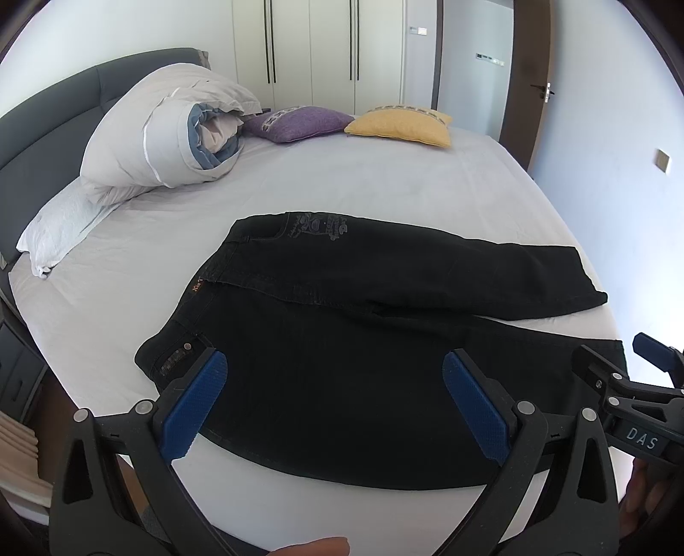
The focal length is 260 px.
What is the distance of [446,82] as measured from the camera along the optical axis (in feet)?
5.82

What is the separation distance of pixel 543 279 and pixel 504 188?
0.41 metres

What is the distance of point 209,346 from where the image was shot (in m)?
0.31

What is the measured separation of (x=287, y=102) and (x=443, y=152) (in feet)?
5.15

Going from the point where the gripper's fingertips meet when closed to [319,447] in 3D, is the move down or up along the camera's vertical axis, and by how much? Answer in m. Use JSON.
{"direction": "down", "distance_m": 0.134}

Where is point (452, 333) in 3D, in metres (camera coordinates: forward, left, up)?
(0.318, -0.158, -0.072)

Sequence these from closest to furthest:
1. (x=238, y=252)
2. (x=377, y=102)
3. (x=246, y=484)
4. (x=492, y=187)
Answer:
(x=246, y=484) < (x=238, y=252) < (x=492, y=187) < (x=377, y=102)

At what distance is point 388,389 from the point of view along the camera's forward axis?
0.27m

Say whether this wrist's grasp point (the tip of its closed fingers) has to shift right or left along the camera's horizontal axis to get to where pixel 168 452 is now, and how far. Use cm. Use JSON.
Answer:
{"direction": "left", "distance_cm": 5.0}

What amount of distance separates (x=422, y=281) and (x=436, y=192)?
347 millimetres

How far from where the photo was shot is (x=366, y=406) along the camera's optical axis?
0.845 ft

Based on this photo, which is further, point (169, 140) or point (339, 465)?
point (169, 140)

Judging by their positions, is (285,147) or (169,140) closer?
(169,140)

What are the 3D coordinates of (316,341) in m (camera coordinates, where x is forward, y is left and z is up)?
(0.322, 0.022, -0.078)

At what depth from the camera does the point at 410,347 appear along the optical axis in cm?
31.0

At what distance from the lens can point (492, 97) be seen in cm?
174.1

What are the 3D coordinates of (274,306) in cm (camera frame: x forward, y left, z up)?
(35.8, 8.3, -3.8)

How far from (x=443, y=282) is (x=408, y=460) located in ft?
0.84

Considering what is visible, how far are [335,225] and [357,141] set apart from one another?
0.56 meters

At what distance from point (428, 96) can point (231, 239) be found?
7.191ft

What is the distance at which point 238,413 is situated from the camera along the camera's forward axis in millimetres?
249

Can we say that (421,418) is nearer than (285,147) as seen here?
Yes

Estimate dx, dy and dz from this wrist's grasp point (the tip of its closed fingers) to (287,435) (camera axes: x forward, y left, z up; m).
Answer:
(0.103, 0.047, -0.127)

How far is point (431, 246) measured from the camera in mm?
438

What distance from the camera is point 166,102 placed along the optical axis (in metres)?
0.48

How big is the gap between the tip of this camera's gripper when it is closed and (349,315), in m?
0.22

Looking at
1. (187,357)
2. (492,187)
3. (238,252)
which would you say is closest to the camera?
(187,357)
